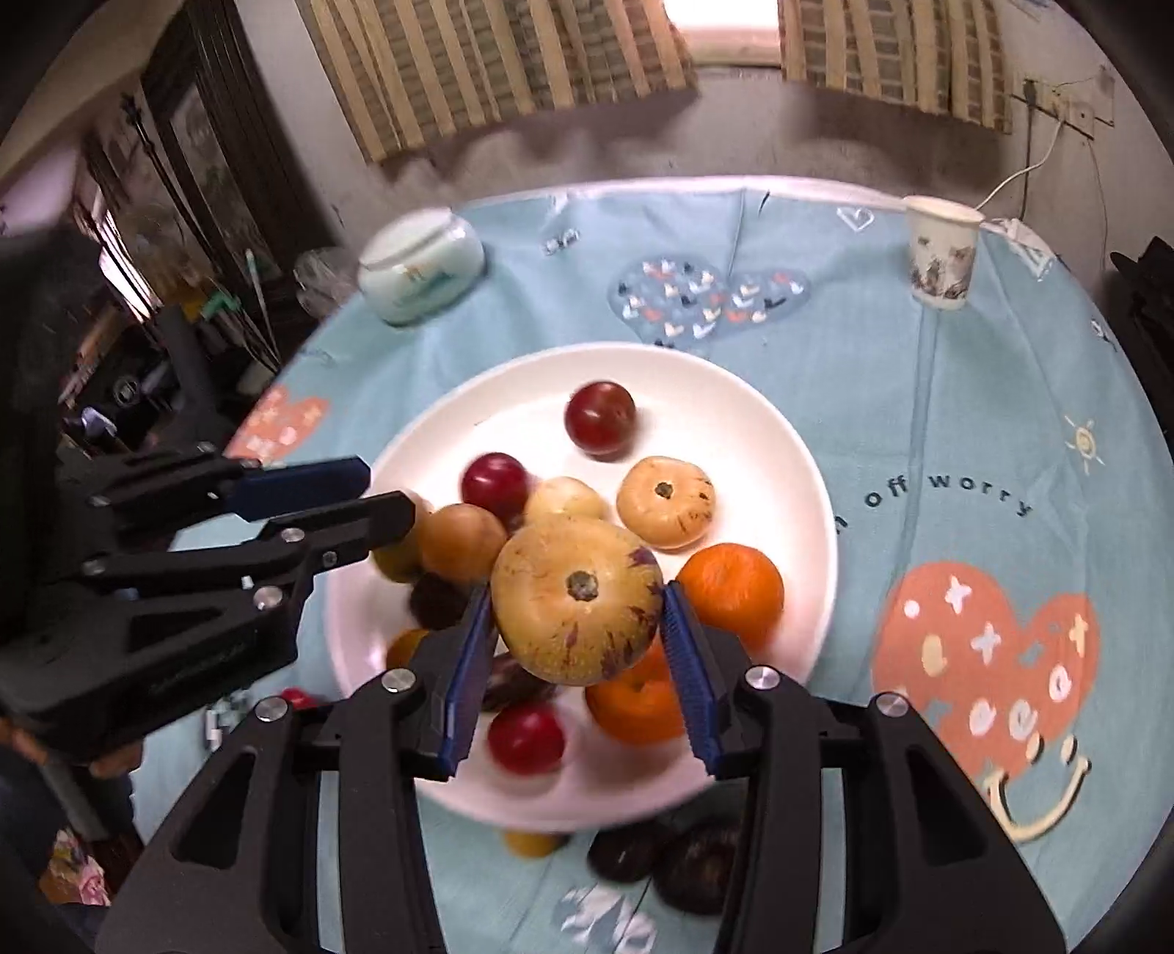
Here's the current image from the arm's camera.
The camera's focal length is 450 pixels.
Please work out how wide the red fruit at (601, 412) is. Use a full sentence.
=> A grasp on the red fruit at (601, 412) requires a jaw opening of about 3.8 centimeters.
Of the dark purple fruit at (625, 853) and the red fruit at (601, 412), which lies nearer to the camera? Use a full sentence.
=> Weighing the dark purple fruit at (625, 853) against the red fruit at (601, 412) for camera distance, the nearer is the dark purple fruit.
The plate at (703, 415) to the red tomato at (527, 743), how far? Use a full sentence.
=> From the plate at (703, 415) to the red tomato at (527, 743) it is 18.0 centimeters.
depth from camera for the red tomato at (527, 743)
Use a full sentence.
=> As far as I can tell, the red tomato at (527, 743) is 15.0 centimeters from the camera.
